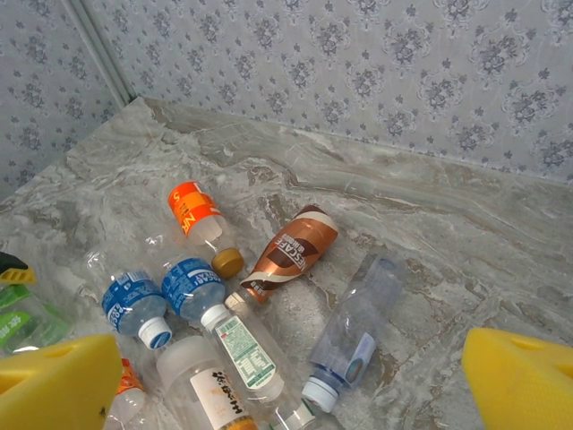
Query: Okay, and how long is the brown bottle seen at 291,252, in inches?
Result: 5.4 in
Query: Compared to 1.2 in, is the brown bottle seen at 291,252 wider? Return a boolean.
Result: True
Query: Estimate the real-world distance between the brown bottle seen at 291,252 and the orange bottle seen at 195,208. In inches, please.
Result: 6.0 in
